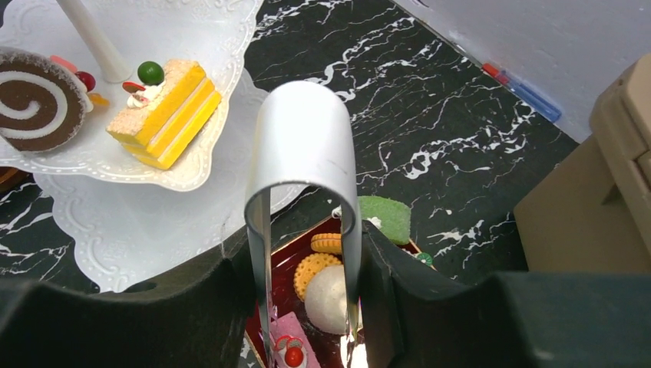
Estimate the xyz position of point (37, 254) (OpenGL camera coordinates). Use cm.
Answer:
(-27.7, -6.4, -31.6)

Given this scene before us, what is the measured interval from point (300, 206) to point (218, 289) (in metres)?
0.267

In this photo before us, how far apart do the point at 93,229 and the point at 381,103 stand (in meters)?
0.343

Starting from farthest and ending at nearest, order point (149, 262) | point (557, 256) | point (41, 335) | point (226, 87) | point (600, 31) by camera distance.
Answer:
point (600, 31) > point (149, 262) > point (557, 256) > point (226, 87) > point (41, 335)

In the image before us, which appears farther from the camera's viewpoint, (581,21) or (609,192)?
(581,21)

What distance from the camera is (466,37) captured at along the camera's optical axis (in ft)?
1.550

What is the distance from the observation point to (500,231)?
34.2 centimetres

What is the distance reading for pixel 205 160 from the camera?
0.676 ft

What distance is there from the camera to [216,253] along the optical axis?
10.0 cm

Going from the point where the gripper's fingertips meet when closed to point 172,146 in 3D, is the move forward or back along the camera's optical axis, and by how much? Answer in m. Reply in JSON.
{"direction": "forward", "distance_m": 0.054}

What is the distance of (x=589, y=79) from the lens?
1.236 ft

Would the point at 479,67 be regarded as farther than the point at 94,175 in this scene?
Yes

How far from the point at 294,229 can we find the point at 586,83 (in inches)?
14.77

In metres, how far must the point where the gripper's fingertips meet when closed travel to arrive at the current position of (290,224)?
0.192

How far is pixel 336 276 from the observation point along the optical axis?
0.278 meters

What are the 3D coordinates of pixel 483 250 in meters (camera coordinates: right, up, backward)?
(0.158, -0.063, -0.332)

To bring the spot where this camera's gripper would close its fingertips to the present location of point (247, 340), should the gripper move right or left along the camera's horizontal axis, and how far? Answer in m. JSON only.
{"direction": "left", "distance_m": 0.018}

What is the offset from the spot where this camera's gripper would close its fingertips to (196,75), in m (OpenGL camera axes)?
(-0.074, 0.088, -0.060)

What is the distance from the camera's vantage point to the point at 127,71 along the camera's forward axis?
0.244m

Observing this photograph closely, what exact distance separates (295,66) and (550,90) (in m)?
0.327

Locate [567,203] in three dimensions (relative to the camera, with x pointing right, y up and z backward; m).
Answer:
(0.190, -0.013, -0.260)

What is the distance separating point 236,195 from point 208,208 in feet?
0.102

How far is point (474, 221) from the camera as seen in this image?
13.63 inches

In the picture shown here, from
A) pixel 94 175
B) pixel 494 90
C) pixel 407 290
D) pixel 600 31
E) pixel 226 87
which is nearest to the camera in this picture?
pixel 407 290

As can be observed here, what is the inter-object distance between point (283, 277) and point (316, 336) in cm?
5.9

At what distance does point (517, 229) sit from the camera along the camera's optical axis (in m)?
0.333

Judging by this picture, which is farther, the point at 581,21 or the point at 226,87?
the point at 581,21
